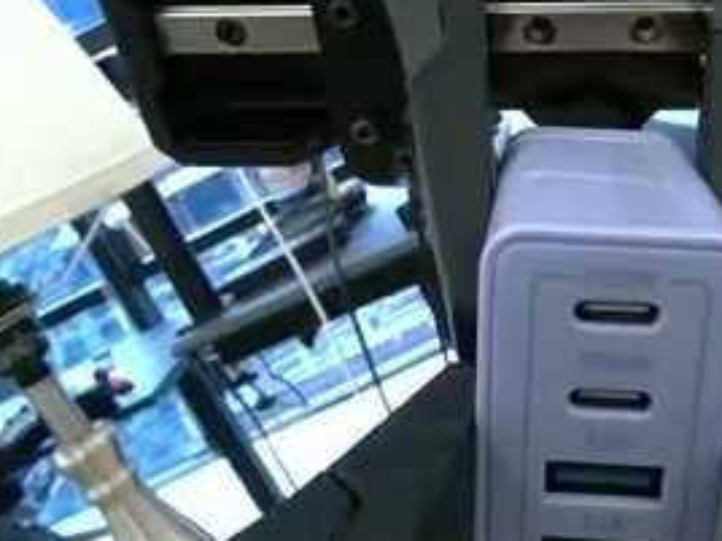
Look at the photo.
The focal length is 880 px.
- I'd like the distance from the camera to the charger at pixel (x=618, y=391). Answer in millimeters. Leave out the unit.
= 85
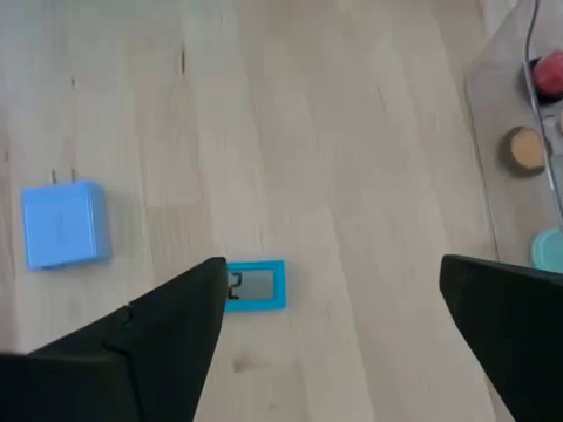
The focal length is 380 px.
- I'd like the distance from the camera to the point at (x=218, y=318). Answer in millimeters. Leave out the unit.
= 100
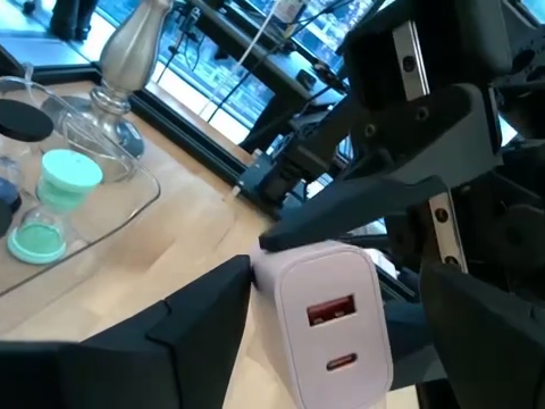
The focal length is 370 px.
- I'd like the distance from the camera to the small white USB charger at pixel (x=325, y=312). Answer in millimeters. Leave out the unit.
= 88
